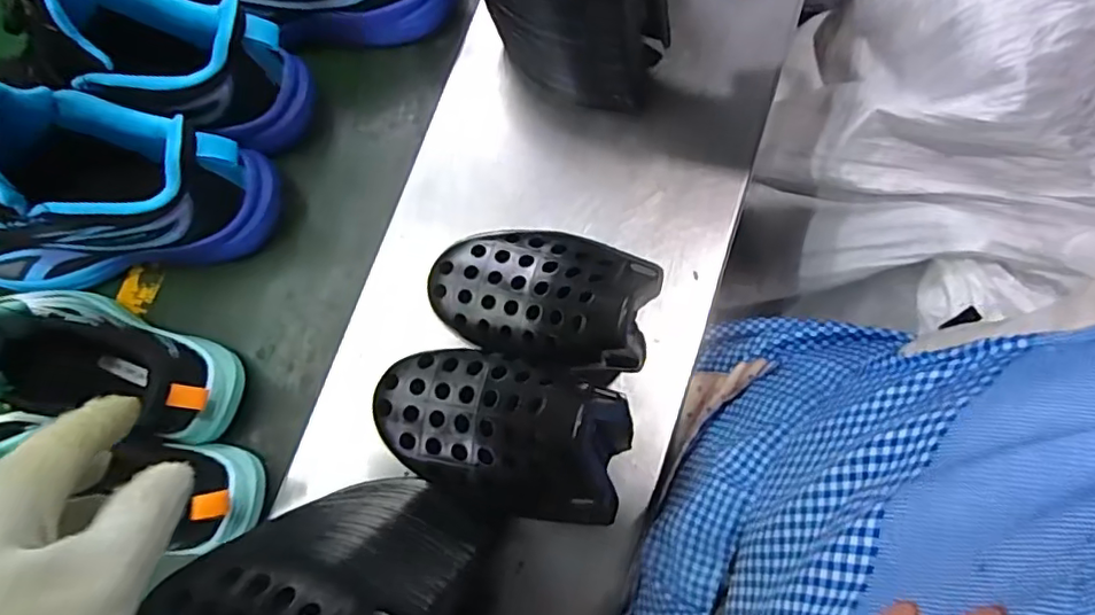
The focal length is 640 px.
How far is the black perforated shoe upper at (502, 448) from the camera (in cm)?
30.7
